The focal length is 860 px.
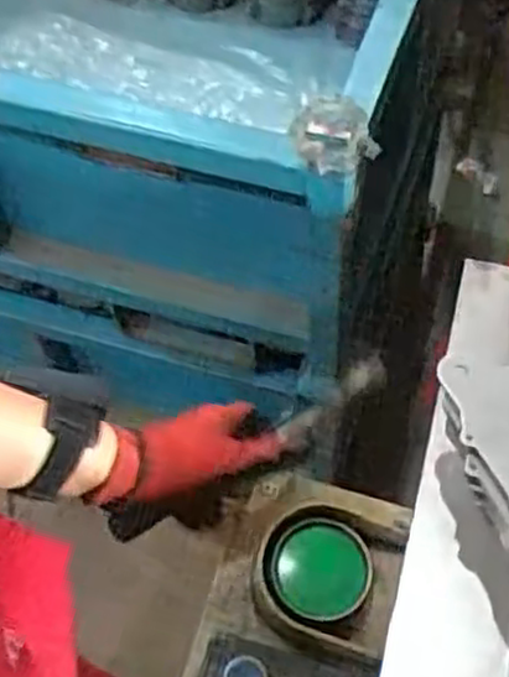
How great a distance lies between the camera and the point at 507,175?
1.774 m

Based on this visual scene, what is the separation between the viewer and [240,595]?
61.5 centimetres

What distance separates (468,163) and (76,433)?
145.9cm

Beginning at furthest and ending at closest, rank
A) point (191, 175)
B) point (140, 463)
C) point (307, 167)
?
1. point (191, 175)
2. point (307, 167)
3. point (140, 463)

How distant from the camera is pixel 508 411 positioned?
49.2 centimetres

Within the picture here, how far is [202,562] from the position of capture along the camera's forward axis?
1299 millimetres

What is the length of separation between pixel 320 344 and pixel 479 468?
533 millimetres

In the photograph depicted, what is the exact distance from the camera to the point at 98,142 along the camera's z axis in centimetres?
82.9

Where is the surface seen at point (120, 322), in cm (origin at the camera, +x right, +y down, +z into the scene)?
(-17.8, -2.2, 117.4)

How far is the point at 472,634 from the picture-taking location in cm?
52.1

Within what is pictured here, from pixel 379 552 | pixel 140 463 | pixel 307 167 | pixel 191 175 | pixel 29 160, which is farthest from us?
pixel 29 160

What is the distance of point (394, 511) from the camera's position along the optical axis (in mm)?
647

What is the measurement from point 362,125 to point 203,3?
2.135ft

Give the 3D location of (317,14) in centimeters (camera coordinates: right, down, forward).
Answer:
(9.1, -46.7, 121.8)

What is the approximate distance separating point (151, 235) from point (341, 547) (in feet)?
1.592

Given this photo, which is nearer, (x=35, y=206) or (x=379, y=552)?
(x=379, y=552)

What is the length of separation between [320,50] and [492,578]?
882 mm

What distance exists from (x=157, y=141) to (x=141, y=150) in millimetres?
22

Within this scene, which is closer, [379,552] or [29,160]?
[379,552]

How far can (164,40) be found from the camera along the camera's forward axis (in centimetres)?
123.2

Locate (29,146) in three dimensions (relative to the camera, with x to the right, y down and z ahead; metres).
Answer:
(-0.237, -0.204, 0.929)

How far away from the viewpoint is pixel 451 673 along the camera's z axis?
0.511 m

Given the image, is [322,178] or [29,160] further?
[29,160]
